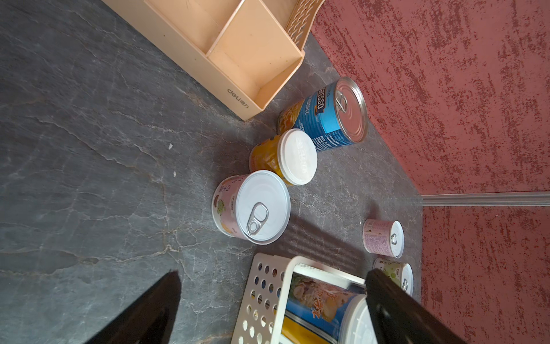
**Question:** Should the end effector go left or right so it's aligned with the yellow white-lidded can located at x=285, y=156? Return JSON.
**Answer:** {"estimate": "right"}

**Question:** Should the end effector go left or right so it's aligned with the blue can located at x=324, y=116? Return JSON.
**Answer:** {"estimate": "right"}

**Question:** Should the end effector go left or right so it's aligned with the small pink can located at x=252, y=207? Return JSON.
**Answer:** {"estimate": "left"}

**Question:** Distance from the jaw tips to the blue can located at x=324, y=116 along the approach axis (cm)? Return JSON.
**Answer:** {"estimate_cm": 19}

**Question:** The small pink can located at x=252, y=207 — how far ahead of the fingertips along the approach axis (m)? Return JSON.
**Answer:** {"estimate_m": 0.10}

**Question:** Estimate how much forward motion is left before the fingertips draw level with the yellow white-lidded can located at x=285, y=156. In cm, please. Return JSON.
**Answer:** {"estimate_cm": 14}

